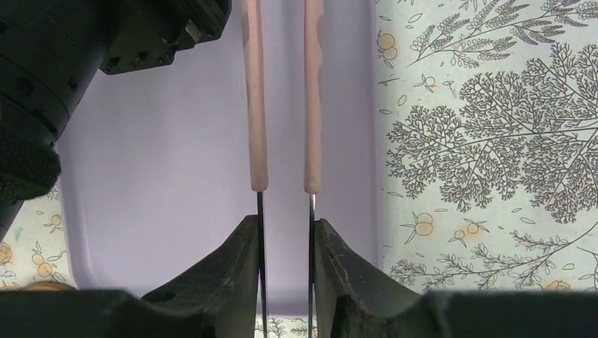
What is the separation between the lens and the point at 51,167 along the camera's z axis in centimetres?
11.7

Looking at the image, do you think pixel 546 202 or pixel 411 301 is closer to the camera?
pixel 411 301

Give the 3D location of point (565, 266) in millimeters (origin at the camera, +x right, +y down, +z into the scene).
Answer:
(167, 61, 242)

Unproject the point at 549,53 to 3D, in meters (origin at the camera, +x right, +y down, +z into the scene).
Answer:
(0.148, -0.068, 0.232)

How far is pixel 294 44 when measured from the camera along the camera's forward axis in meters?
0.25

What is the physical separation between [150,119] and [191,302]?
0.22 metres

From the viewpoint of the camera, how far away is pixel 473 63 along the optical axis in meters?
0.24

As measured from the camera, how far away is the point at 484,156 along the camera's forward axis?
0.24m

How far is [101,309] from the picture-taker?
0.107 feet

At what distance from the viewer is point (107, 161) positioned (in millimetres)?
270

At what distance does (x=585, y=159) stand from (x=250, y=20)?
0.714 feet

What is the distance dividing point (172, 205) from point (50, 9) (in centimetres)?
15.9

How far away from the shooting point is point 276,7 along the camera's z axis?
0.24 meters

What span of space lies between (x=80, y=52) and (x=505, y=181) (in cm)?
23.8

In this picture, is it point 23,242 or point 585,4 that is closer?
point 585,4

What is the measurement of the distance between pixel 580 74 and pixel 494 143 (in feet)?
0.20

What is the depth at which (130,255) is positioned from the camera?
276mm

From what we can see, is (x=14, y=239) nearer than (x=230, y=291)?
No

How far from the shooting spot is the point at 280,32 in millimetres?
246

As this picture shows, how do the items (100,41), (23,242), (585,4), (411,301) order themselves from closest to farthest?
1. (411,301)
2. (100,41)
3. (585,4)
4. (23,242)

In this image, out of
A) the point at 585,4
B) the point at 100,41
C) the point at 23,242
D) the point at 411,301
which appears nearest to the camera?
the point at 411,301

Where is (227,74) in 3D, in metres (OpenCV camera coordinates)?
(-0.047, -0.062, 0.254)

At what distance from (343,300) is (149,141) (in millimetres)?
228
